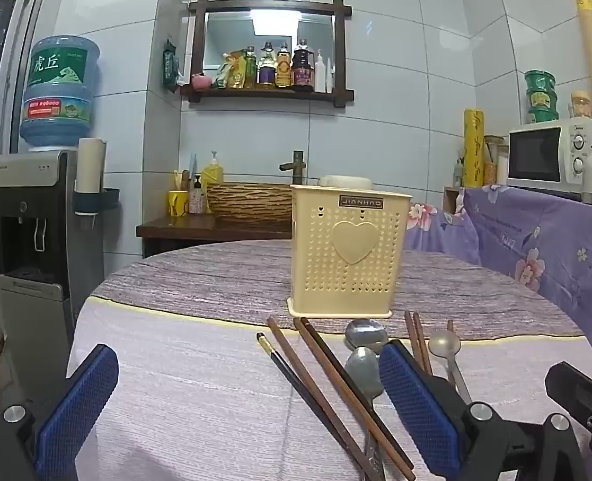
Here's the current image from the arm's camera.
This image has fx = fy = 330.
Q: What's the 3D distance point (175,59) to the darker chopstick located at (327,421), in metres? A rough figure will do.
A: 1.31 m
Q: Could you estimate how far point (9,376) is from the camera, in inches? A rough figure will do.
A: 30 in
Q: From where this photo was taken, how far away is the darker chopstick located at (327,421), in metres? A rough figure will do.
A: 0.20 m
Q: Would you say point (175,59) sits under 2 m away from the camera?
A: yes
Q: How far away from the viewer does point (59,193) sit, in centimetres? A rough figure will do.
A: 75 cm
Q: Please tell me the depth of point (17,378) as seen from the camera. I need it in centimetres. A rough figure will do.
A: 81 cm
